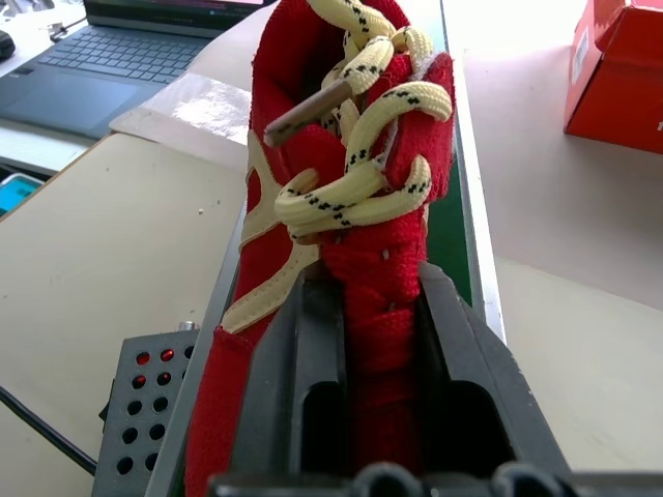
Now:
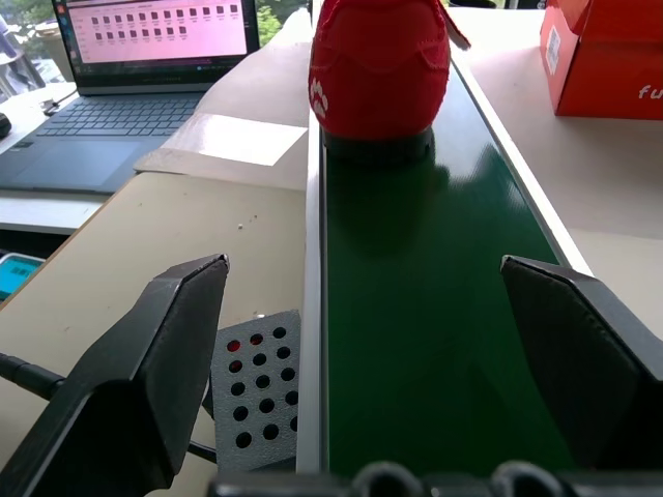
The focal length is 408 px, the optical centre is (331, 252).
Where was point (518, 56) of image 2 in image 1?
[544, 54]
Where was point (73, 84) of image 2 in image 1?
[82, 9]
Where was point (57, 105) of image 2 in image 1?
[65, 30]
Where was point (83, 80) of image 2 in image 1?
[93, 7]
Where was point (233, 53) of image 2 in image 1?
[249, 2]
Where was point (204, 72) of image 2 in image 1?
[217, 18]
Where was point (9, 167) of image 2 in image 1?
[6, 94]
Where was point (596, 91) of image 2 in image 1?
[612, 115]
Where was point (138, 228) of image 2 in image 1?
[99, 196]
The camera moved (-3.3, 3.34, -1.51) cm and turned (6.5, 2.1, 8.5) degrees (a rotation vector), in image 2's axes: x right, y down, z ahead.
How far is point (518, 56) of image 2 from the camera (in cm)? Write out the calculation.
In image 1: (544, 54)
Lens distortion: small
Corrected for the turn = (544, 54) rotated by (-6.5, -2.1, -8.5) degrees = (489, 85)
Parallax in x = 489 - 518 = -29 px
Pixels from centre = 489 - 331 = 158 px
Depth = (focal length · move right - pixels from centre · move ahead) / parallax = (408 · (-3.3) - 158 · (-1.51)) / (-29) = (-1346.4 - (-238.58)) / (-29) = -1107.82 / (-29) = 38.2 cm
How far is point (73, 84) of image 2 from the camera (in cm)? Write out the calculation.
In image 1: (82, 9)
Lens distortion: too large to triangulate
Depth ≈ 73.5 cm
